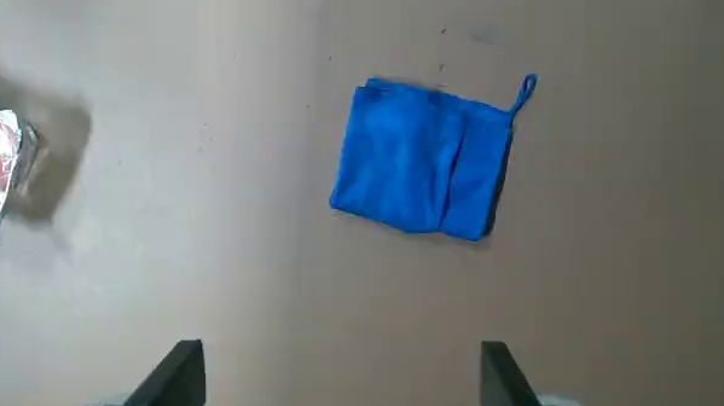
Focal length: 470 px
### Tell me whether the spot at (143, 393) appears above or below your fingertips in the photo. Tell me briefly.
The spot at (143, 393) appears below the fingertips in the photo.

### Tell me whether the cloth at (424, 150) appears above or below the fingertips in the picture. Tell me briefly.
The cloth at (424, 150) appears above the fingertips in the picture.

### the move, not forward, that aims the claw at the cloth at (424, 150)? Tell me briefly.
Move 2.5in right and 1.9in up.

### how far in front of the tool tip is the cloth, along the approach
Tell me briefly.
I'd say 13.5in.

